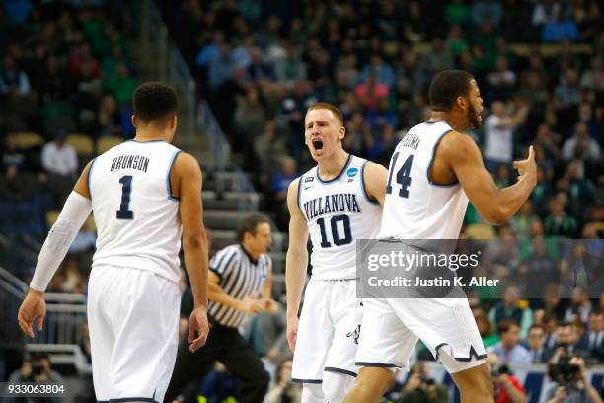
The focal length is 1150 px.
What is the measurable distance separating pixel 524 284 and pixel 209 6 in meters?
11.6

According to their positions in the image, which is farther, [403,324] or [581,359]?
[581,359]

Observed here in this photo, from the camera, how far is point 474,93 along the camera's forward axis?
7.64 metres

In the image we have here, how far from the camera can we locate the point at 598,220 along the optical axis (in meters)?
18.0

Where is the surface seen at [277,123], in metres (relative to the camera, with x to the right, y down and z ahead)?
(-0.43, -1.38, 20.52)

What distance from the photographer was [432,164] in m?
7.40

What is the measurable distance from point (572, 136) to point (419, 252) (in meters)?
13.9

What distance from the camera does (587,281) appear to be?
45.1 ft

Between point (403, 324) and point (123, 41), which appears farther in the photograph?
point (123, 41)

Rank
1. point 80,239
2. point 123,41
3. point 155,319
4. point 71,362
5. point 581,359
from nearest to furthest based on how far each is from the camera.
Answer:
point 155,319, point 581,359, point 71,362, point 80,239, point 123,41

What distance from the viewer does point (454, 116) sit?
25.0ft

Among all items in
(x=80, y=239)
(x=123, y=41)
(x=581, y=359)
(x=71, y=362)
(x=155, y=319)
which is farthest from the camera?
(x=123, y=41)

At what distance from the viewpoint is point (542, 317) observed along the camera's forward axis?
13.7 meters

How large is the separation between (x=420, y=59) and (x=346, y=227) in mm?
14311

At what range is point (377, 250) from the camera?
780 cm

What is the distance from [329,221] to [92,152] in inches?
478

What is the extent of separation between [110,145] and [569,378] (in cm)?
1108

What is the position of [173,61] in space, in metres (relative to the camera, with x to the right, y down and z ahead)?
(-2.58, -2.80, 23.00)

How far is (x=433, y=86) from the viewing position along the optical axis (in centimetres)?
764

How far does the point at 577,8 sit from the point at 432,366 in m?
13.5

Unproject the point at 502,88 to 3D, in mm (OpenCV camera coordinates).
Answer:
(3760, -2115, 21500)

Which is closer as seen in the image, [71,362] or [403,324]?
[403,324]

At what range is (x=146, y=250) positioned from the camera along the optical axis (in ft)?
24.0
